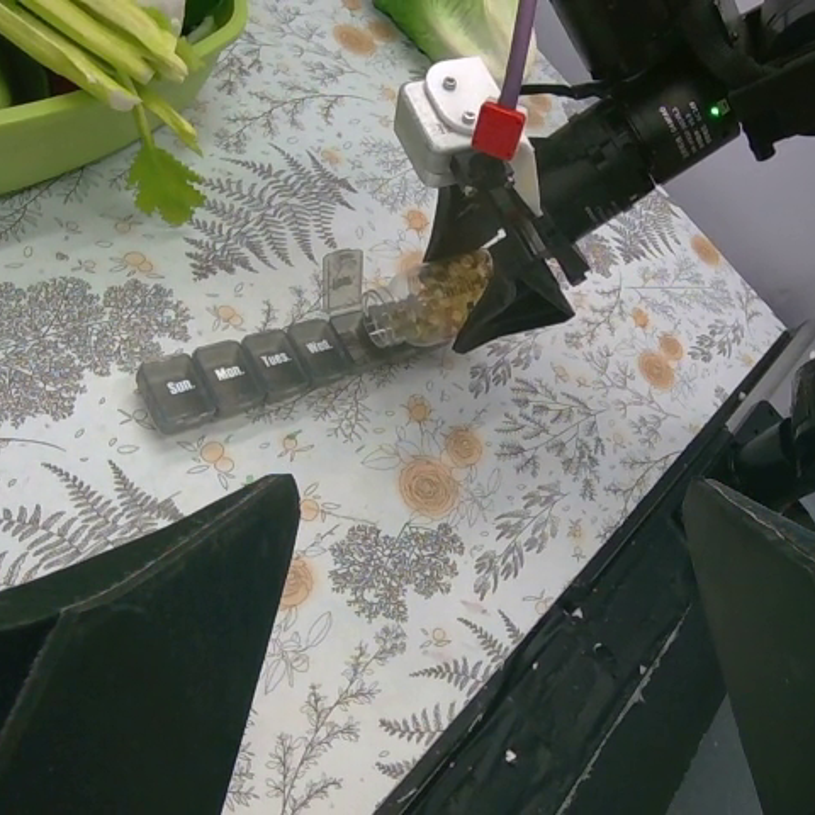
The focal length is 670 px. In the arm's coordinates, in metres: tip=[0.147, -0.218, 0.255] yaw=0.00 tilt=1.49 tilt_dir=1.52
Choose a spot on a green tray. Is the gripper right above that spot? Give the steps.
Green tray: at (22, 145)
Going straight down, the gripper lands at: (254, 690)
Offset right in the image ~ -0.177 m
Offset up in the image ~ 0.228 m
Image right, in the arm's axes = (cos(yaw), sin(yaw)) = (cos(0.00), sin(0.00)) = (1.000, 0.000)
Image up, in the arm's axes = (-sin(yaw), cos(yaw)) = (0.000, 1.000)
Move = offset right * image right + offset up * image up = -0.177 * (1.000, 0.000) + 0.228 * (0.000, 1.000) = (-0.177, 0.228) m
Goal = tip + move = (0.147, -0.218) + (-0.177, 0.228) = (-0.030, 0.010) m
Length of the move = sqrt((-0.177)**2 + 0.228**2) = 0.289 m
Lined up (within 0.02 m)? 0.289 >= 0.02, so no
